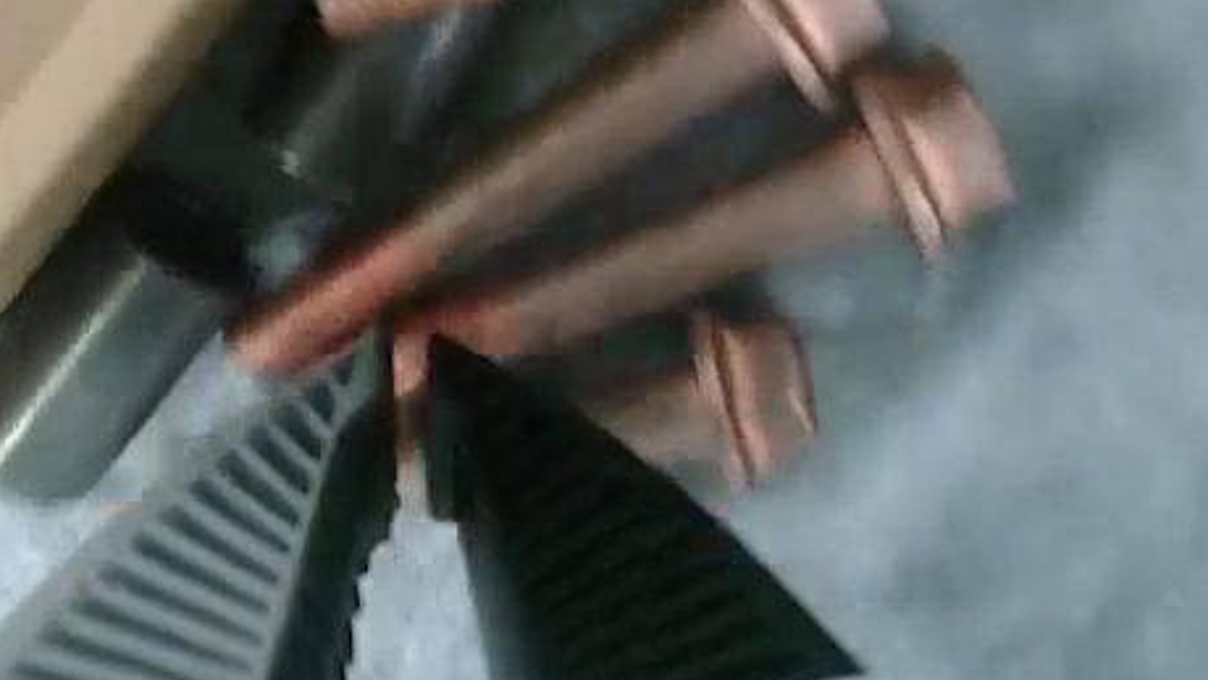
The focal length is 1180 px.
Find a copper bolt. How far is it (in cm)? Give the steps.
Pixel: (920, 161)
Endpoints: (548, 350), (984, 118)
Apparent size = sqrt((984 - 548)^2 + (350 - 118)^2) = 494 px
Real size ≈ 5.2 cm
Distance = focal length * real size / apparent size = 1180 * 5.2 / 494 = 12.4 cm
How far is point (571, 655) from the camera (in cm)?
8.9
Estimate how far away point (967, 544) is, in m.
0.138
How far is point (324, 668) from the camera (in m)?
0.098
